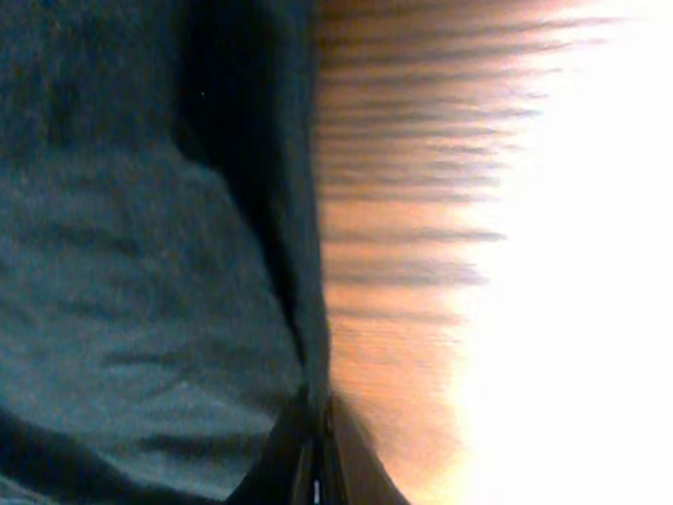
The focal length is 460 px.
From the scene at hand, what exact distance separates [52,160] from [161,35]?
0.03m

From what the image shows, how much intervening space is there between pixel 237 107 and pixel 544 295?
59mm

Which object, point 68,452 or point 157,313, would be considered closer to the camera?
point 157,313

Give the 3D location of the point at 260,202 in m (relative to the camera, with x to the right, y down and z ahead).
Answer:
(-0.013, -0.008, 0.076)

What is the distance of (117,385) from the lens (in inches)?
4.80

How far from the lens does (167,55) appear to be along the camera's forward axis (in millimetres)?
63

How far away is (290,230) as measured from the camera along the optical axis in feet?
0.26

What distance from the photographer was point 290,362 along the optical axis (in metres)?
0.10

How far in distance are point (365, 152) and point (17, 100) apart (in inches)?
2.27

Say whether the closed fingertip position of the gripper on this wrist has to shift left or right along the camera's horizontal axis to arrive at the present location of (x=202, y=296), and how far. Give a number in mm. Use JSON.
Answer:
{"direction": "left", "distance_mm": 23}

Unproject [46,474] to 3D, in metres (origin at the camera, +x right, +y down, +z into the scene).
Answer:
(-0.112, 0.086, 0.170)

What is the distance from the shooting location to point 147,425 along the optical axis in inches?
5.25

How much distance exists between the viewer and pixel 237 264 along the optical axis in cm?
8.6

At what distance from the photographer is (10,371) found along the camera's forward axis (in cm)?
13.3

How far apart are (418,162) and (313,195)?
1.8cm

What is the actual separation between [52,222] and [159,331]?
1.29 inches

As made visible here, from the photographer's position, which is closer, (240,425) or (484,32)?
(484,32)

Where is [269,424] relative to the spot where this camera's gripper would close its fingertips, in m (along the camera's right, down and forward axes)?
(-0.013, 0.010, 0.023)

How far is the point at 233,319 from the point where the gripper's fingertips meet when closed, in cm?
2.7

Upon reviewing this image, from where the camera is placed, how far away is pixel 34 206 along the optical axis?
0.282 ft

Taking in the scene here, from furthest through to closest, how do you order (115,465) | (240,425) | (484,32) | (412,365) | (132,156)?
(115,465), (240,425), (412,365), (132,156), (484,32)

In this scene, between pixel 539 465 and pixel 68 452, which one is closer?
pixel 539 465

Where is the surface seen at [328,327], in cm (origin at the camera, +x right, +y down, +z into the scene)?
(-0.2, 1.6, 9.5)

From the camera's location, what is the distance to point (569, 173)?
2.49 inches

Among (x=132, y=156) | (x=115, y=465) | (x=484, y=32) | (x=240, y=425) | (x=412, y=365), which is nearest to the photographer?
(x=484, y=32)

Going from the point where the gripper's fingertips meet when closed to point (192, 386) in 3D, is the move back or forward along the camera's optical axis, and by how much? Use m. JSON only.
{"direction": "forward", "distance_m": 0.020}
